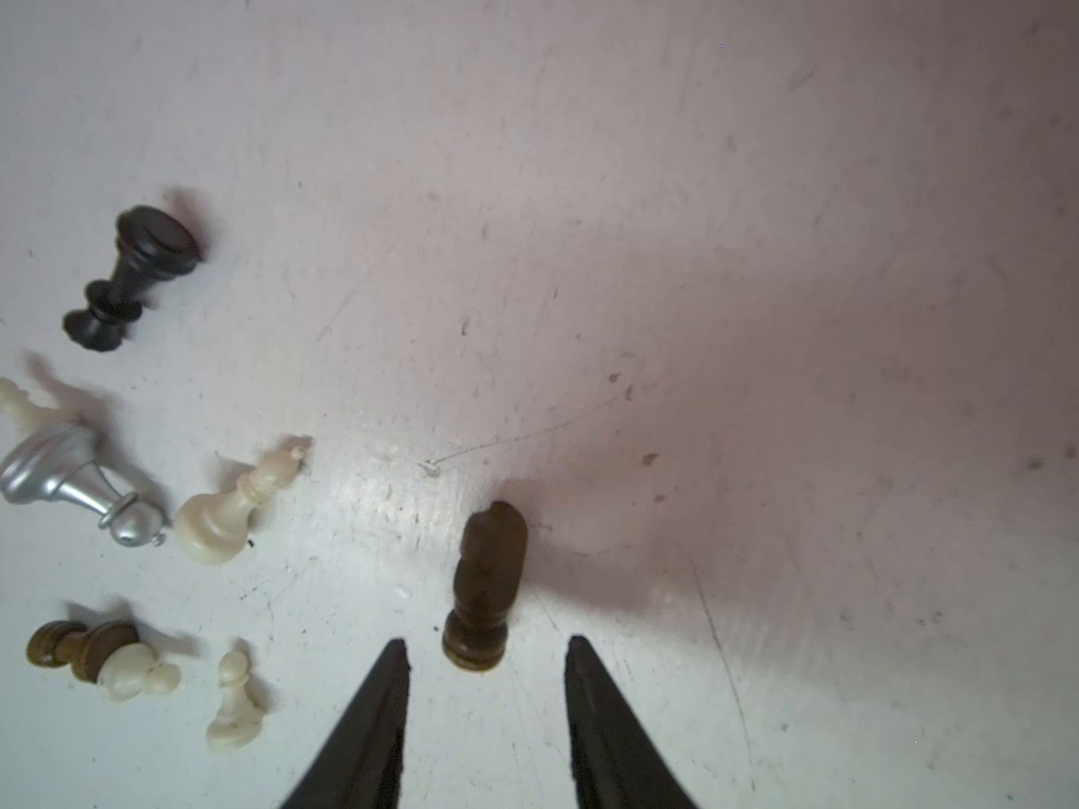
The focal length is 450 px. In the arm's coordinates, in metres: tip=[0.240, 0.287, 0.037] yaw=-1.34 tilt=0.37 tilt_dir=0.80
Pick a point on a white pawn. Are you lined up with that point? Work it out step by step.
White pawn: pixel (235, 726)
Spot straight below the gripper: (505, 616)
Gap right in the image ≈ -0.087 m
Gap up in the image ≈ -0.050 m
Image right, in the arm's axes = (cos(yaw), sin(yaw)) = (cos(-1.34), sin(-1.34)) = (0.229, -0.973)
Image up, in the arm's axes = (-sin(yaw), cos(yaw)) = (0.973, 0.229)
Move = gap right · image right + gap up · image up = -0.087 · (0.229, -0.973) + (-0.050) · (0.973, 0.229) = (-0.069, 0.073) m
Target = tip + move = (0.240, 0.287) + (-0.069, 0.073) = (0.171, 0.360) m
Length of the move = √((-0.069)² + 0.073²) = 0.100 m
Lined up (within 0.02 m)? 0.100 ≥ 0.02, so no
